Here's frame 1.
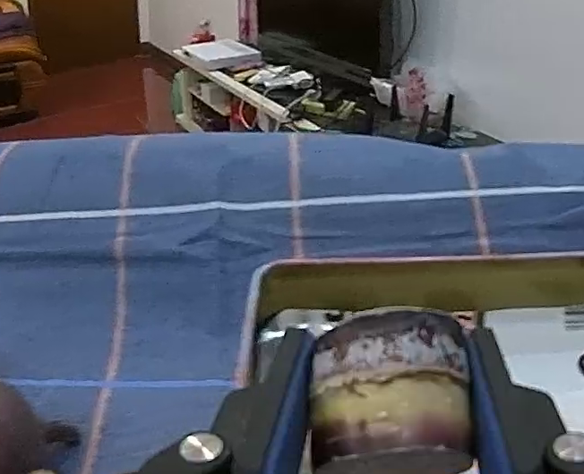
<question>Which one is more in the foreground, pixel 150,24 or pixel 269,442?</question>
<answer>pixel 269,442</answer>
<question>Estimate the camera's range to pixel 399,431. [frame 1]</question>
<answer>90 mm</answer>
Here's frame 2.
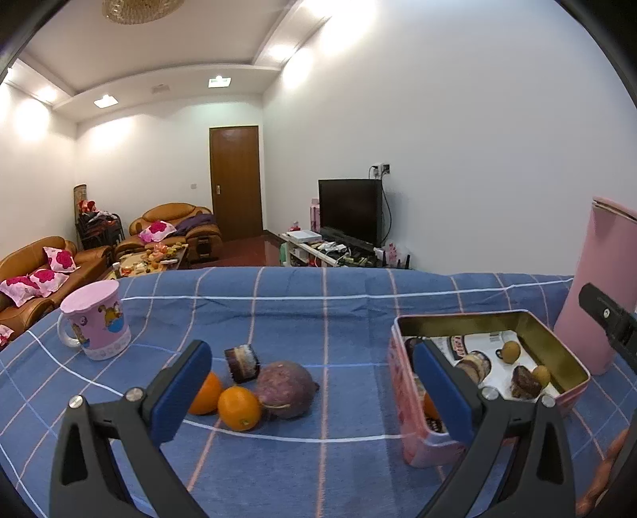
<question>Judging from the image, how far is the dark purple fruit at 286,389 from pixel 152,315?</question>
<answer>269 mm</answer>
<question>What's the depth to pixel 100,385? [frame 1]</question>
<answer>230 mm</answer>
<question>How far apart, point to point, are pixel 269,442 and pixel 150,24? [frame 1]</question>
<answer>4470 mm</answer>
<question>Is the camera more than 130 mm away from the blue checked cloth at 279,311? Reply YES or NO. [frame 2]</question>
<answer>YES</answer>
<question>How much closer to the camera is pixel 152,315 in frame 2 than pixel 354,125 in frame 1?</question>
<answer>1054 mm</answer>
